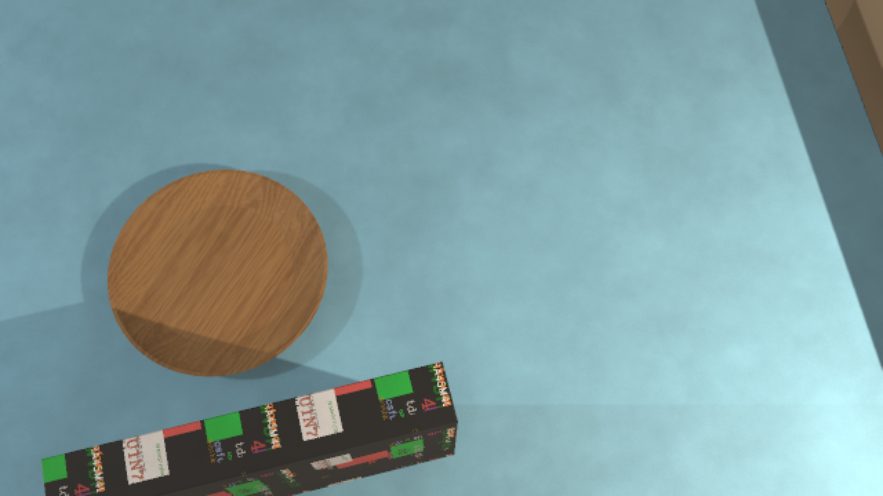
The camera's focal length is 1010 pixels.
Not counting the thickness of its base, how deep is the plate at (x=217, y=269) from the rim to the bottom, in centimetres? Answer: Roughly 0.8 centimeters
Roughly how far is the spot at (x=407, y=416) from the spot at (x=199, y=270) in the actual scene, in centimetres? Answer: Roughly 22.4 centimeters
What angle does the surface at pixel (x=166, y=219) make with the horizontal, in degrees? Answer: Roughly 16 degrees
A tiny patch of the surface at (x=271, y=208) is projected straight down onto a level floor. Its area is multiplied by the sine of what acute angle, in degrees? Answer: Roughly 73 degrees
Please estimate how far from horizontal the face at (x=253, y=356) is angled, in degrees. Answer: Roughly 21 degrees
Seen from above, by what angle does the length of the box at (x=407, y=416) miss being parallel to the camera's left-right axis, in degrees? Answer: Roughly 14 degrees
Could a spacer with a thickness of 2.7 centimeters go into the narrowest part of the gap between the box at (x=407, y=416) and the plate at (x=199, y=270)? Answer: Yes
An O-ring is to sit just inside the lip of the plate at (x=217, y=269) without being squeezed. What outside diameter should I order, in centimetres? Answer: Roughly 14.4 centimeters
